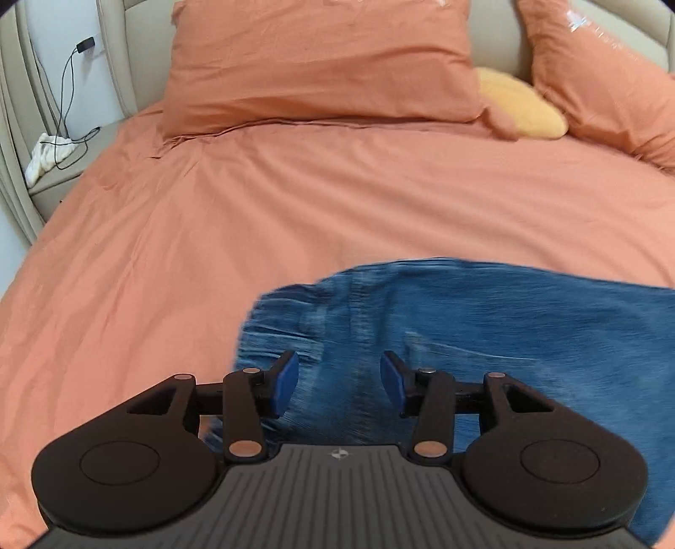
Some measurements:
the orange duvet at (338,202) depth from viewpoint = 13.9 inches
the yellow cushion at (519,105) z-depth = 18.0 inches
the spot at (576,117) camera distance = 17.5 inches
straight-line distance the yellow cushion at (519,105) to the spot at (248,213) = 20.9 inches
depth to the spot at (564,295) = 9.7 inches
farther from camera (the spot at (362,345) vs the spot at (402,63)) = the spot at (402,63)
proximity winner the spot at (248,213) vs the spot at (250,144) = the spot at (248,213)
